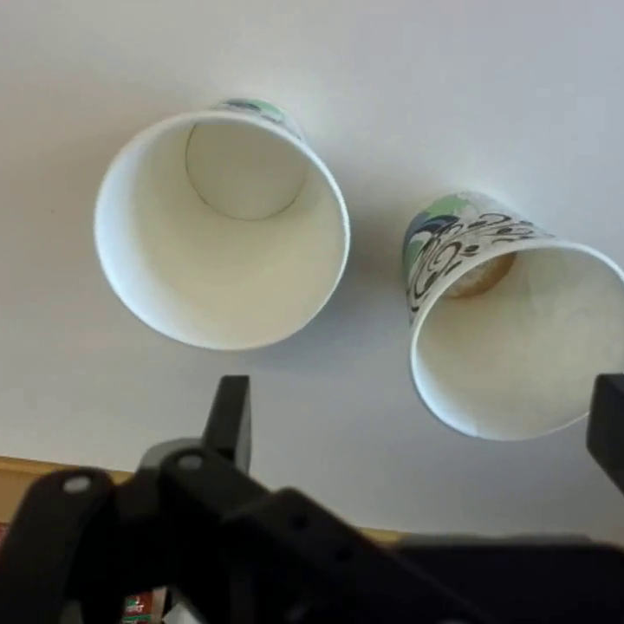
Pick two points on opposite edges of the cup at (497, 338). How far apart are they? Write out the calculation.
Physical span ≈ 8.4 cm
Edges: (454, 427), (550, 233)
Apparent span = √((550 - 454)² + (427 - 233)²) = 216 px
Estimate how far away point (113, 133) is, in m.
0.31
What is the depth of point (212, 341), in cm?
24.2
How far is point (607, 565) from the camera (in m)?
0.09
